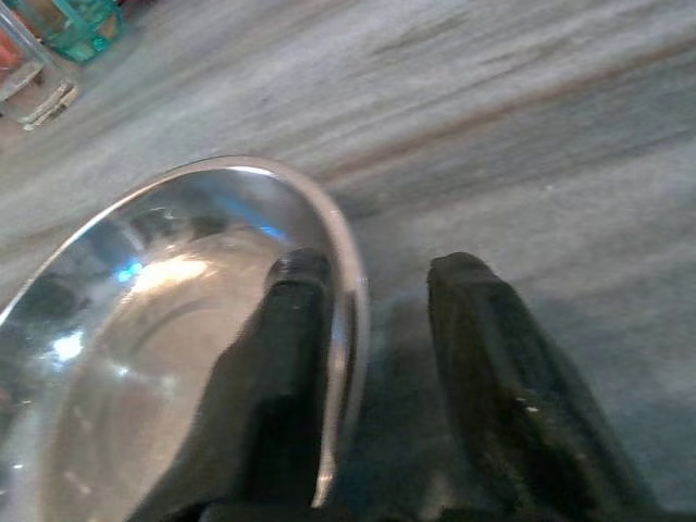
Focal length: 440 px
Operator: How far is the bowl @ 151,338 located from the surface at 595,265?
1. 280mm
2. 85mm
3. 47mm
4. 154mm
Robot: 4. 154mm
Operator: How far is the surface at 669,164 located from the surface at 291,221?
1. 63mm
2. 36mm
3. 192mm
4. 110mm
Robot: 4. 110mm
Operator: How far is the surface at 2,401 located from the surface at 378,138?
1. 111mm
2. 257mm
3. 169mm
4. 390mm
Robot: 3. 169mm
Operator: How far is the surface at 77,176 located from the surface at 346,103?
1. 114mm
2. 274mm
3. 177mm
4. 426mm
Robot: 3. 177mm
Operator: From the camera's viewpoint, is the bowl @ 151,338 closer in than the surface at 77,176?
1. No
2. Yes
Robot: 2. Yes
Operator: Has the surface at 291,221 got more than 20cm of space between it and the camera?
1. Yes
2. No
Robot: 2. No
